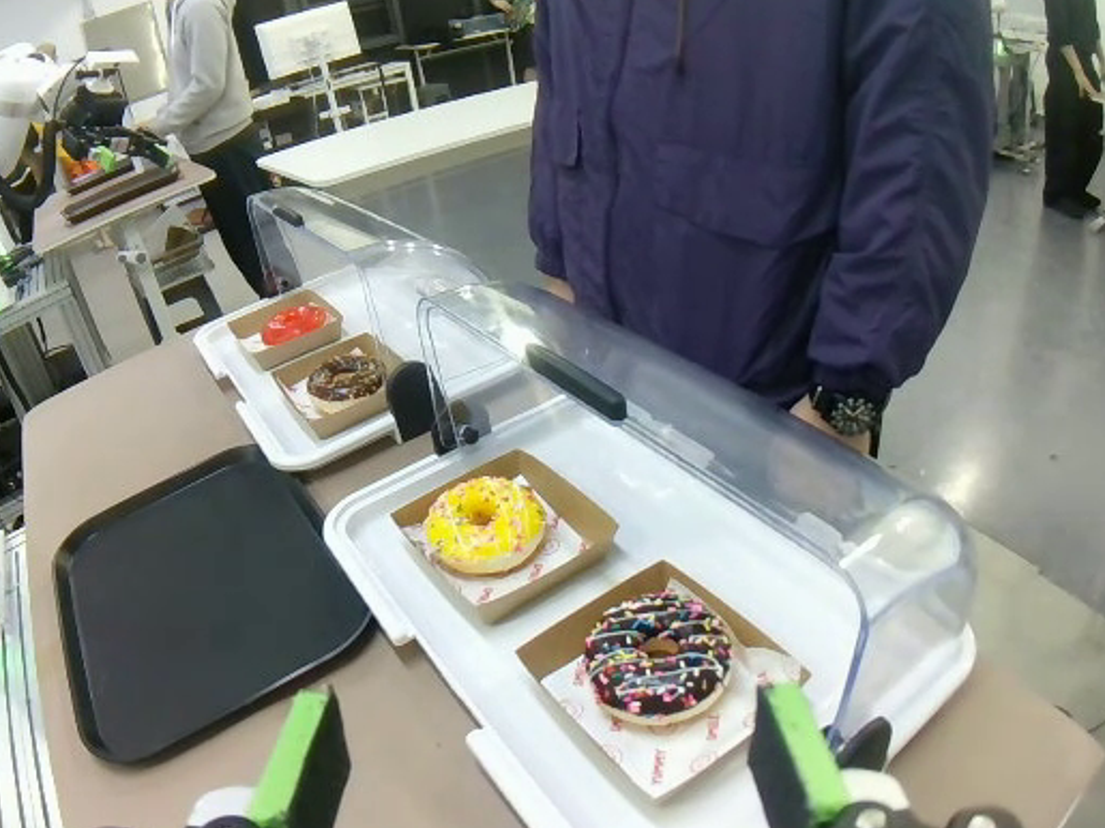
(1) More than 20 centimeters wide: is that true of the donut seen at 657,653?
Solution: No.
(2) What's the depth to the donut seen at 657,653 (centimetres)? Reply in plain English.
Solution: It's 46.0 centimeters away.
